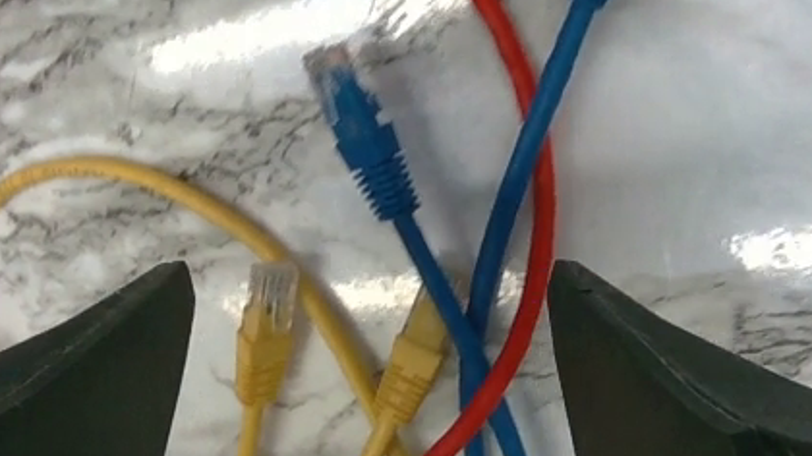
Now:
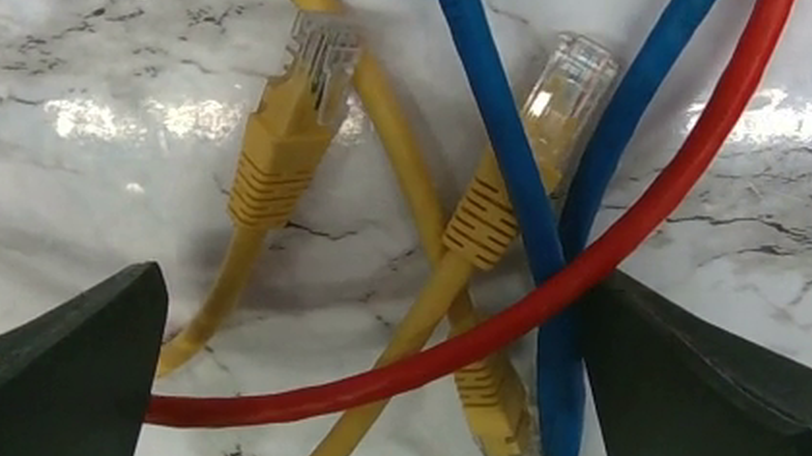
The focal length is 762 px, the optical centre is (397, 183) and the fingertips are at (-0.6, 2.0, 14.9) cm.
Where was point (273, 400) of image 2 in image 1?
out of view
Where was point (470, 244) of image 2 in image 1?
[390, 407]
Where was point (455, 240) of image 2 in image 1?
[381, 405]
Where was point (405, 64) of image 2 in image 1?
[327, 289]
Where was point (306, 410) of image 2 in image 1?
out of view
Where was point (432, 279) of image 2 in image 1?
[372, 435]
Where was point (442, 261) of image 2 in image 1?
[377, 421]
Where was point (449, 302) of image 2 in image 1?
[384, 450]
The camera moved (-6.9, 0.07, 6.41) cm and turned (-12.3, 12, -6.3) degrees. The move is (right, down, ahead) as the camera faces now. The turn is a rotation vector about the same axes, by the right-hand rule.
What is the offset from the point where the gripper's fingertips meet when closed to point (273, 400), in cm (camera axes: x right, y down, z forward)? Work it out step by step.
Same point in image 1: out of view, so can't triangulate
Estimated depth ≈ 14.2 cm
Right of the camera = (x - centre x) * depth / focal length = (273 - 397) * 14.2 / 762 = -2.3 cm
Down from the camera = (y - centre y) * depth / focal length = (400 - 183) * 14.2 / 762 = 4.0 cm
From the fingertips = (right, down, depth) - fingertips = (-2.3, 4.0, 14.2) - (-0.6, 2.0, 14.9) = (-1.7, 2.0, -0.7) cm
If I closed now, would that point be between the fingertips? yes
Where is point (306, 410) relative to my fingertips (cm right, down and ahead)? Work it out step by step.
Same point in image 1: out of view, so can't triangulate
Estimated depth ≈ 14.0 cm
Right of the camera = (x - centre x) * depth / focal length = (306 - 397) * 14.0 / 762 = -1.7 cm
Down from the camera = (y - centre y) * depth / focal length = (410 - 183) * 14.0 / 762 = 4.2 cm
From the fingertips = (right, down, depth) - fingertips = (-1.7, 4.2, 14.0) - (-0.6, 2.0, 14.9) = (-1.1, 2.2, -0.9) cm
If I closed now, would that point be between the fingertips? yes
